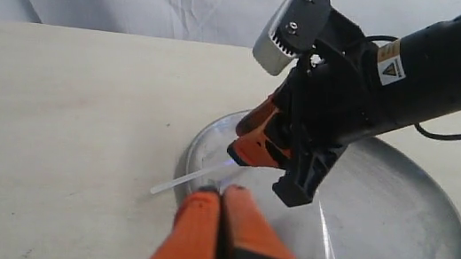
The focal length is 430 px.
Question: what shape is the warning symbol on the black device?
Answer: it's a triangle.

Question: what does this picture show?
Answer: a black mechanical gripper with orange parts is over a round grey plate on a pale table, with a thin white stick by it.

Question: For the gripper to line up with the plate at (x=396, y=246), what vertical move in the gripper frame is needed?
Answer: 18.0 centimetres down

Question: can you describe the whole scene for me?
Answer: a pale, wood-like tabletop fills most of the view, with a big grey metallic-looking plate on the right. a black mechanical device with orange tips and a yellow warning label reaches in over the plate, near a thin white stick. blurry orange fingers poke in from the bottom edge.

